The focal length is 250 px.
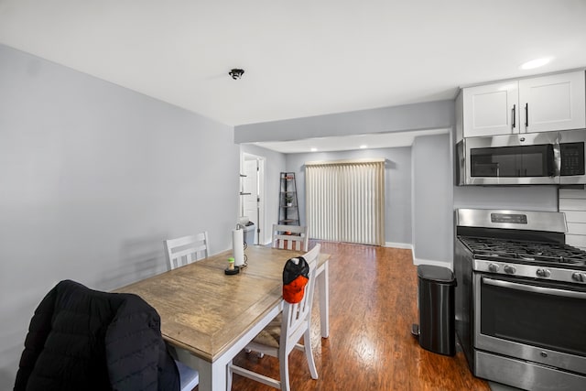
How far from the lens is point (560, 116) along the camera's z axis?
1976mm

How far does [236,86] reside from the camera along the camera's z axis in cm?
234

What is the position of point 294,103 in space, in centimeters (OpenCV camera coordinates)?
(2, -104, 280)

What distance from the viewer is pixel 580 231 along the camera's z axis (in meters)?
2.09

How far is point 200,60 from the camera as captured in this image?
1.87 m

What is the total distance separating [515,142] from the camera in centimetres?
211

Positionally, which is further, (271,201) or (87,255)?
(271,201)

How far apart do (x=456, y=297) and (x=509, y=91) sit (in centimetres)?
188

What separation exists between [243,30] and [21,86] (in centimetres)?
166

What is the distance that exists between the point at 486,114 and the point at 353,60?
1.35m

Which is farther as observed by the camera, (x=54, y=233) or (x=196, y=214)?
(x=196, y=214)

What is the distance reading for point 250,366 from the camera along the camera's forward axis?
76.0 inches

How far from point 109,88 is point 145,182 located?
0.91 metres

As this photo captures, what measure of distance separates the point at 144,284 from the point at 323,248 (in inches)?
170

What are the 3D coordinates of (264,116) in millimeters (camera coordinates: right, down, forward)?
(-386, -1054, 3311)

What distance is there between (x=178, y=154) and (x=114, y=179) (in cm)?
78

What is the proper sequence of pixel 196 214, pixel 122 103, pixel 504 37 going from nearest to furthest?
pixel 504 37, pixel 122 103, pixel 196 214

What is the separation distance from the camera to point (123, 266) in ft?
7.75

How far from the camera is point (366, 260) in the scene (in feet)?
15.3

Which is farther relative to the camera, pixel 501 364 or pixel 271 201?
pixel 271 201

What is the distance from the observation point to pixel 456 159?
99.0 inches

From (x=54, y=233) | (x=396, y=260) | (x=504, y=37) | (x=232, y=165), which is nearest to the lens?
(x=504, y=37)

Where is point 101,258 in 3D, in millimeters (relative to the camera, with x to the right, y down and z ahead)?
(-1703, 561, 2195)
